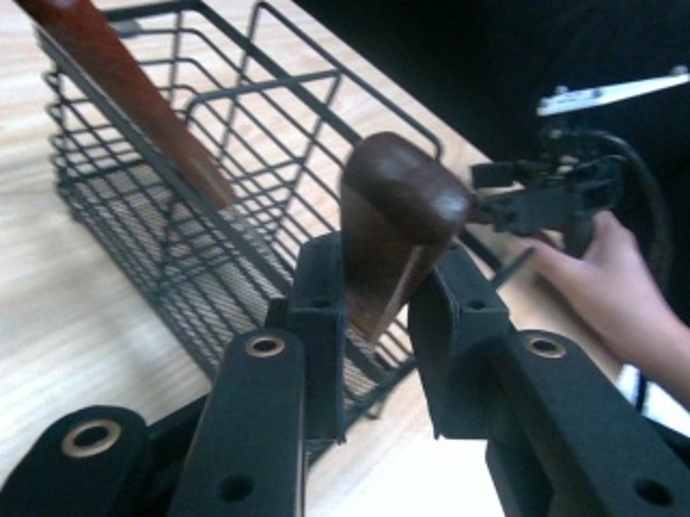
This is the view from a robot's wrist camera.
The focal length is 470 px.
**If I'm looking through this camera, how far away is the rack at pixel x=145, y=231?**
28.7 centimeters

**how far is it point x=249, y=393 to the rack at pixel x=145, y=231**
25.4 centimeters

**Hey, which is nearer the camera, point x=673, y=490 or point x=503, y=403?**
point x=673, y=490

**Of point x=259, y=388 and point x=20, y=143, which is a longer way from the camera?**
point x=20, y=143

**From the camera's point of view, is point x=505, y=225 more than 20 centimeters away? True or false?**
true

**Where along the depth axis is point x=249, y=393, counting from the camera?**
6.1 centimeters

